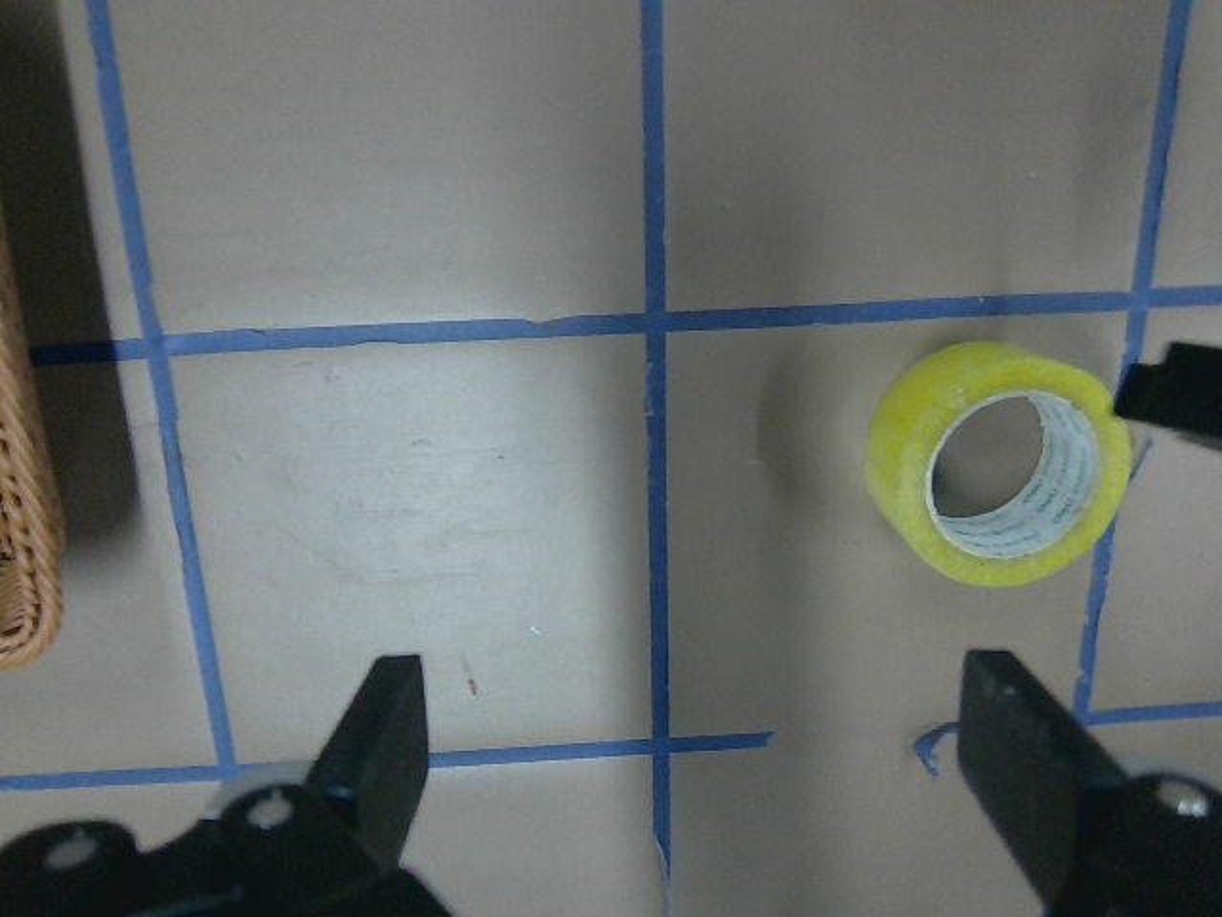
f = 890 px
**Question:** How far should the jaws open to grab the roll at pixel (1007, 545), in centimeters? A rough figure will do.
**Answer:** Maybe 12 centimeters.

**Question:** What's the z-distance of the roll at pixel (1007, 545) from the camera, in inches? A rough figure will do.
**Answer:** I'd say 17 inches.

